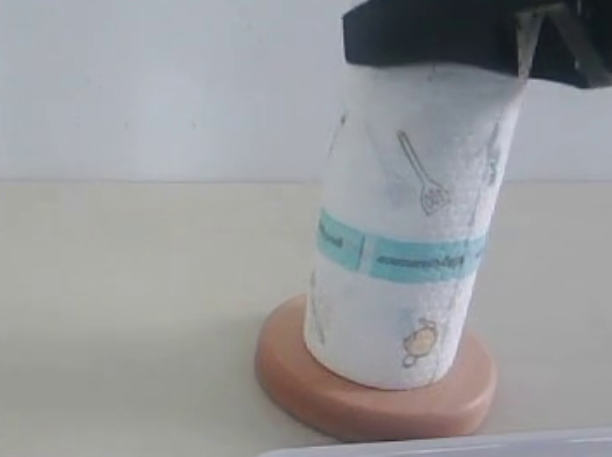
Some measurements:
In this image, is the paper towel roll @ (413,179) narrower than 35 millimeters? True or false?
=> False.
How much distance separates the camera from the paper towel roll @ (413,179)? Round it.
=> Around 36 centimeters.
